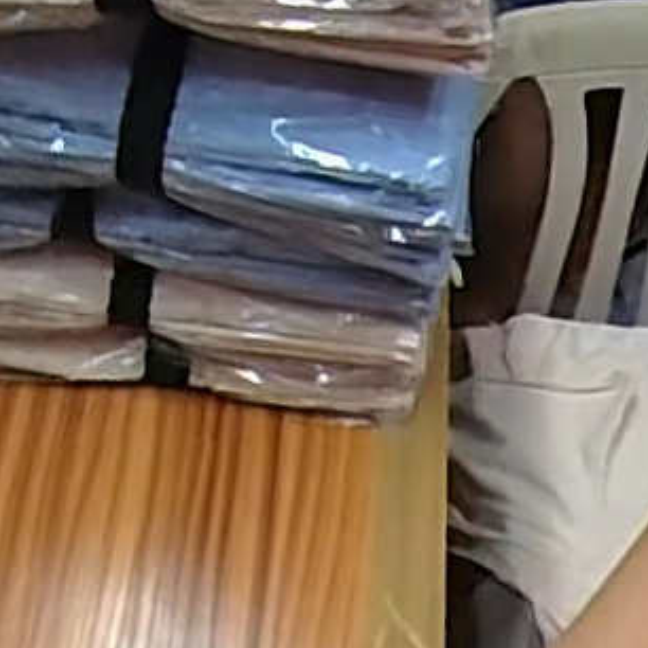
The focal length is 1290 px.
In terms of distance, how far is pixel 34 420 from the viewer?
1.926 feet

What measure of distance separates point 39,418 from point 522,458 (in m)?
0.42

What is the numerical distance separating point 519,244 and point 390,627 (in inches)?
36.48

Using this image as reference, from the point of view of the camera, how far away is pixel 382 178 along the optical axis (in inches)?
19.28

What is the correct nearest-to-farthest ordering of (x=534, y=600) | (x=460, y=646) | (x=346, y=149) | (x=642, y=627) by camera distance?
(x=642, y=627)
(x=346, y=149)
(x=534, y=600)
(x=460, y=646)

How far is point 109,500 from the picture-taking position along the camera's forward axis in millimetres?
566

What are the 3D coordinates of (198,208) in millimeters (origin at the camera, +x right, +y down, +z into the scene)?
(-51, -47, 520)

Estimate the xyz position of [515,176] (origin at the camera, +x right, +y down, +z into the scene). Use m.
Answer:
(0.198, -0.152, 1.325)

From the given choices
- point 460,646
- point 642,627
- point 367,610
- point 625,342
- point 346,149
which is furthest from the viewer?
point 625,342

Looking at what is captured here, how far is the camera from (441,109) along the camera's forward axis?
49.3 cm

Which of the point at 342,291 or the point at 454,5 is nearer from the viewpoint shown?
the point at 454,5

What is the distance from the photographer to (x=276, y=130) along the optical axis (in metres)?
0.49

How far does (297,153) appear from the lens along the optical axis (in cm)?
49.3

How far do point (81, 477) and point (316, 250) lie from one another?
0.490 feet

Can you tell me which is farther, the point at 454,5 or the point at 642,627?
the point at 454,5

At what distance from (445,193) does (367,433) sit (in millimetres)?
154

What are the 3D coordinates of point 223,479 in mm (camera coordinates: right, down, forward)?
(-45, 70, 582)

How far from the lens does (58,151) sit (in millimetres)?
504

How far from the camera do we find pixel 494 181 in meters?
1.33

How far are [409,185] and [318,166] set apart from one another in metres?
0.04

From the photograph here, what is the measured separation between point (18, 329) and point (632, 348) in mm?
564

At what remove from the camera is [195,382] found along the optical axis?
23.69 inches

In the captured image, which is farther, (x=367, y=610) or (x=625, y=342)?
(x=625, y=342)
